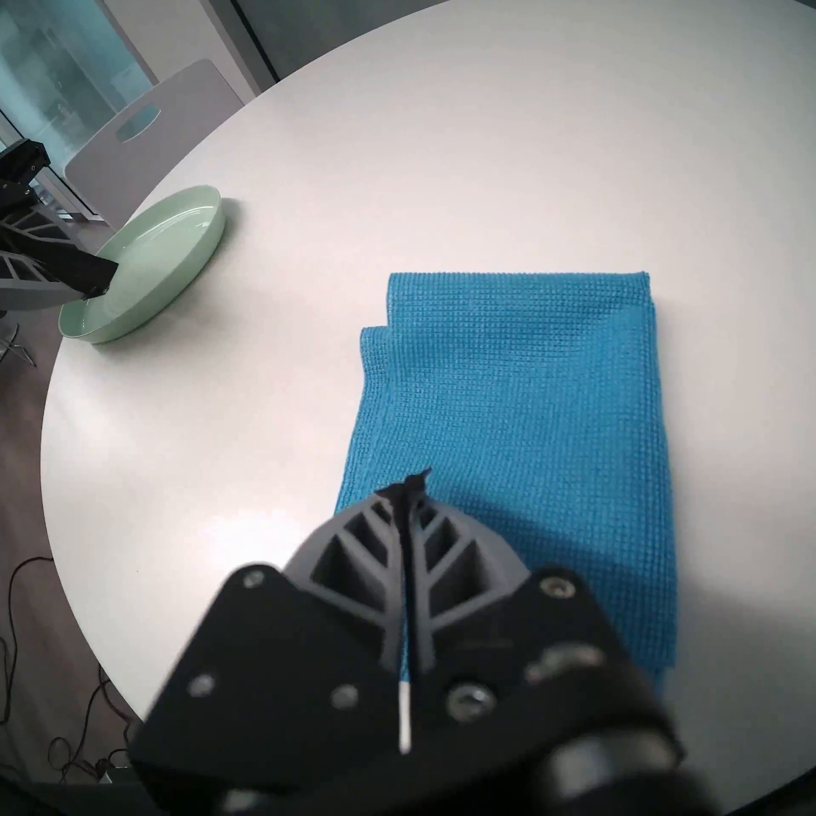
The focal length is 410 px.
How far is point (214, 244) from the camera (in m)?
0.321
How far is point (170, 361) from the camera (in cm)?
26.8
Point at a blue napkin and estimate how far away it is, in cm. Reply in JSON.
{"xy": [514, 384], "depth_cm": 15.7}
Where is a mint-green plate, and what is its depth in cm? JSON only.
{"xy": [157, 264], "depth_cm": 35.7}
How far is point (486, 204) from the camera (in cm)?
24.3
